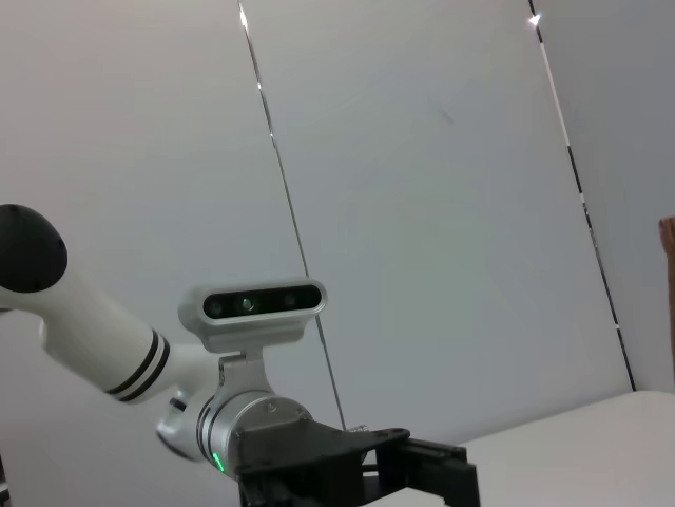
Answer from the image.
Tell me how far into the scene the pale grey panelled wall located at 422,211 sits, measured from the camera. (Unit: centimetres) Round it. Say it as you would aloud. -> eighty-six centimetres
how far away is the point at 583,26 from the camera in this shot
(Unit: centimetres) Round it. Say it as you would aloud. -> eighty-two centimetres
Measure the pale grey panelled wall located at 422,211 to the point at 467,342, straight line. (Unit: centimetres) Round it. Say it as you would aloud. -> nineteen centimetres
Depth estimate for the point at 614,213, please. (Unit: centimetres) Round it. Say it as you would aloud. -> eighty-four centimetres
Guess how far the point at 618,250 is from the lens. (Unit: centimetres) Round it. Say it as you would aloud. -> eighty-five centimetres
